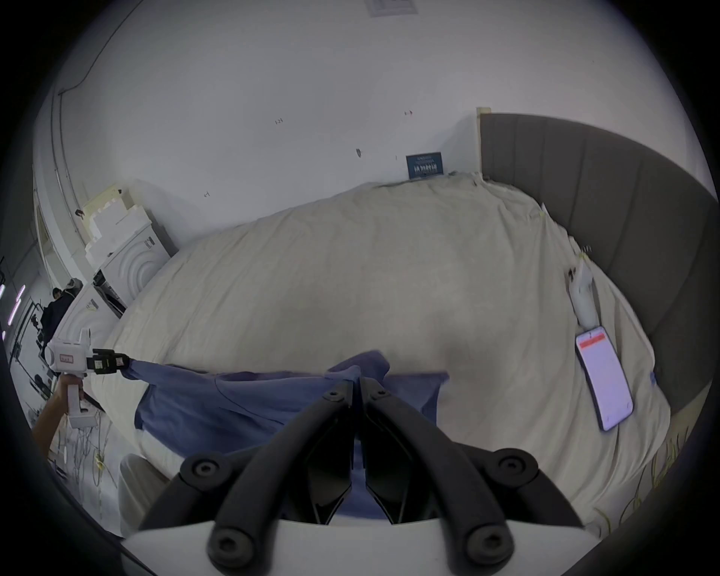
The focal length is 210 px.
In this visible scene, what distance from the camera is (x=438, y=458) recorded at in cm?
4.6

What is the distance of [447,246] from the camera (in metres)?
0.443

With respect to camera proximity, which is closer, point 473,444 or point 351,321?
point 473,444

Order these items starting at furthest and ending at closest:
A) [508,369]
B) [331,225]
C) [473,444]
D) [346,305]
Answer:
1. [331,225]
2. [346,305]
3. [508,369]
4. [473,444]

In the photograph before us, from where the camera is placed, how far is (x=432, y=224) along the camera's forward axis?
52.4 cm

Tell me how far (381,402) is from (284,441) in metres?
0.041

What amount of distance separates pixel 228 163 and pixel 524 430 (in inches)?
58.91

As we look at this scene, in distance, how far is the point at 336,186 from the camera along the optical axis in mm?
1025

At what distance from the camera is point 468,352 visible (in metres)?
0.272

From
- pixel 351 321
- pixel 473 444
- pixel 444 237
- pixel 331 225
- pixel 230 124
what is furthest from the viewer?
pixel 230 124

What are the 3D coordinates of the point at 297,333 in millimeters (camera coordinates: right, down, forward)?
(-116, 82, 378)

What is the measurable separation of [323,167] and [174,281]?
925 mm

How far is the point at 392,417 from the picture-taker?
6.8 centimetres

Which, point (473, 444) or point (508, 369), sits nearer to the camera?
point (473, 444)

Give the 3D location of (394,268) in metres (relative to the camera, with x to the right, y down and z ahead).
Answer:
(0.070, -0.042, 0.437)

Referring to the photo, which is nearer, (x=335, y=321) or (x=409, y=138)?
(x=335, y=321)

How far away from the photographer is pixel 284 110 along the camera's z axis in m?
0.750

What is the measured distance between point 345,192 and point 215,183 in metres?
0.825

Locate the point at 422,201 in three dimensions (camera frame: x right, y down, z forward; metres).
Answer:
(0.206, -0.290, 0.652)

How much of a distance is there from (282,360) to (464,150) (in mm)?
1148

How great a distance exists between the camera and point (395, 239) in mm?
513

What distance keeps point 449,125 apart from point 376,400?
1.145 m

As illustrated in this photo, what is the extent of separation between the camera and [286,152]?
2.962 ft
